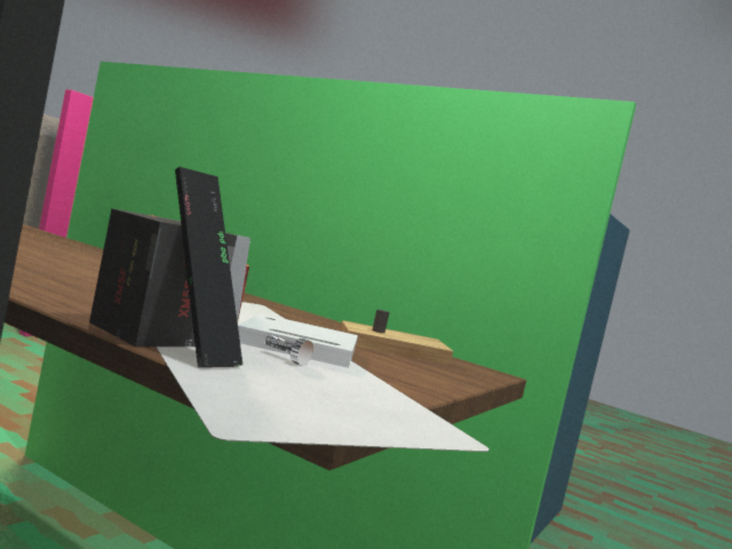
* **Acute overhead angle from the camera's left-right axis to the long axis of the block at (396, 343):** 9°
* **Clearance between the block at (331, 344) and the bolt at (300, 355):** 0.011 m
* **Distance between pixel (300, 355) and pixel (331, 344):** 0.063 m
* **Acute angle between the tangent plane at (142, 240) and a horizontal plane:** 90°
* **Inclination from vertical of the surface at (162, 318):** 0°
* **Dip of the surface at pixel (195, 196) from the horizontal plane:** 60°
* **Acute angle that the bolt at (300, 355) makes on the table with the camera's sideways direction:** 31°
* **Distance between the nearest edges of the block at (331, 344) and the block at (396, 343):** 0.032 m
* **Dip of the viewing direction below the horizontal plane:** 3°
